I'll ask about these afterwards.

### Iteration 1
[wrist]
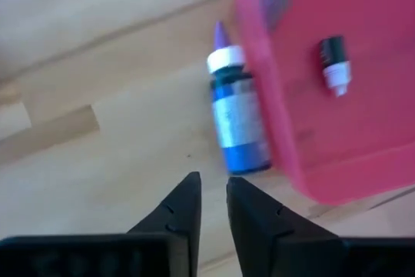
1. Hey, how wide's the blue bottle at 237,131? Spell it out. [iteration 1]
Four centimetres

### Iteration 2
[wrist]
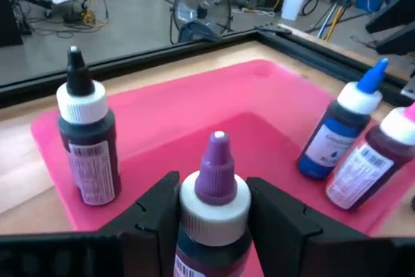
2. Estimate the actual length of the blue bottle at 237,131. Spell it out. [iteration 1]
Fourteen centimetres
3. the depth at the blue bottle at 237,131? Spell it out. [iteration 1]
Nineteen centimetres
